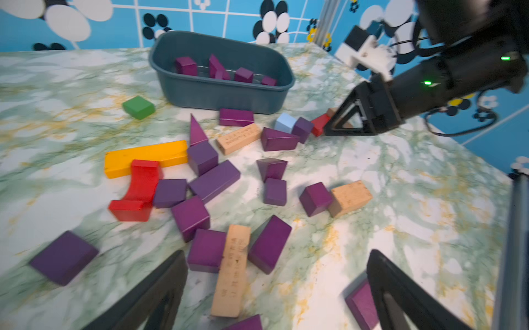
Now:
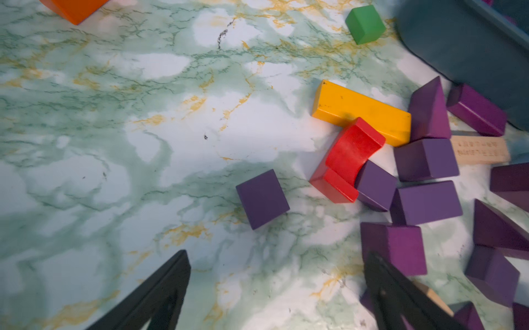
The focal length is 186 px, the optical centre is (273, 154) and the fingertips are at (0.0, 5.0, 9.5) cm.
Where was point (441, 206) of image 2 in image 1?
[224, 175]
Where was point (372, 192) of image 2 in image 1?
[165, 196]
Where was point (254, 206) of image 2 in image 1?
[53, 266]
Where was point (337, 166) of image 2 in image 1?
[134, 197]
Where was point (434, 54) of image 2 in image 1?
[194, 102]
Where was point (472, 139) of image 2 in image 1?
[235, 132]
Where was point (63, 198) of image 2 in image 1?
out of view
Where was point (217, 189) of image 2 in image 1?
[14, 282]
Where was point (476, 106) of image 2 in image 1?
[231, 116]
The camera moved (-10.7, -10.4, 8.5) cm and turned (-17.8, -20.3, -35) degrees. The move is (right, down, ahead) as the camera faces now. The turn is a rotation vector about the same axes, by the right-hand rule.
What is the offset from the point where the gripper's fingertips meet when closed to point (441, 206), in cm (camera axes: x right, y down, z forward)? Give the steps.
Same point in image 1: (224, 175)
Lens distortion: small
With the camera's turn undone = (224, 175) rotated by (17.8, 20.3, 35) degrees = (302, 108)
Shift in x = 302 - 441 = -139 px
Pixels from centre = 302 - 273 = 29 px
Depth = (focal length * move right - pixels from centre * move ahead) / shift = (186 * (-10.7) - 29 * 8.5) / (-139) = (-1990.2 - 246.5) / (-139) = -2236.7 / (-139) = 16.1 cm
Right of the camera ≈ 14.6 cm
Down from the camera ≈ 4.2 cm
Offset = (right, down, depth) - fingertips = (14.6, 4.2, 16.1) - (0.0, 5.0, 9.5) = (14.6, -0.8, 6.6) cm
If I closed now, would that point be between the fingertips? no
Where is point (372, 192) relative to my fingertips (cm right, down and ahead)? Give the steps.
Same point in image 1: (165, 196)
Lens distortion: small
With the camera's turn undone = (165, 196) rotated by (17.8, 20.3, 35) degrees = (249, 95)
Shift in x = 249 - 372 = -123 px
Pixels from centre = 249 - 273 = -24 px
Depth = (focal length * move right - pixels from centre * move ahead) / shift = (186 * (-10.7) - (-24) * 8.5) / (-123) = (-1990.2 - (-204)) / (-123) = -1786.2 / (-123) = 14.5 cm
Right of the camera ≈ 7.7 cm
Down from the camera ≈ 2.8 cm
Offset = (right, down, depth) - fingertips = (7.7, 2.8, 14.5) - (0.0, 5.0, 9.5) = (7.7, -2.2, 5.0) cm
If I closed now, would that point be between the fingertips? no
